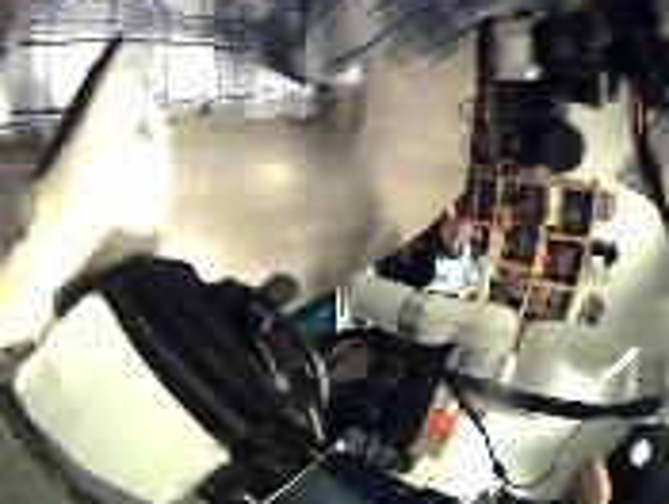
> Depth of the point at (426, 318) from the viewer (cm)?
50.8
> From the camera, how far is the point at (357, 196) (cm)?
37.7
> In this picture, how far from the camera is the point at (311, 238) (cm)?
32.3
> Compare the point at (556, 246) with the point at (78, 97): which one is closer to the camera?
point at (78, 97)
